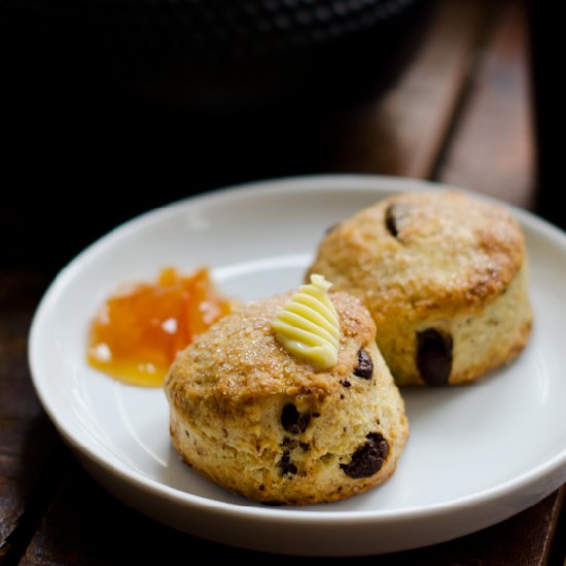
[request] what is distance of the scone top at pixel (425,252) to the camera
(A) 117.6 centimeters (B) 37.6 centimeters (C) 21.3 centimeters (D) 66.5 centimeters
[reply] B
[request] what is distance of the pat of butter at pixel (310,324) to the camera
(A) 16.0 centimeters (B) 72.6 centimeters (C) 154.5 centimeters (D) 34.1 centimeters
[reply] D
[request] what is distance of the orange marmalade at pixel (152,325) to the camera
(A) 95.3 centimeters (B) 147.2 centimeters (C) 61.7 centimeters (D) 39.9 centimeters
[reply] D
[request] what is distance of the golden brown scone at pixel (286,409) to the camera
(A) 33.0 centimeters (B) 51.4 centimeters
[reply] A
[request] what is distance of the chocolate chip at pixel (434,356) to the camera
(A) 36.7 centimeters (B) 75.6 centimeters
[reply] A
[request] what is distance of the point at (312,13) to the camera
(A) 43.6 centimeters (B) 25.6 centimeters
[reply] A
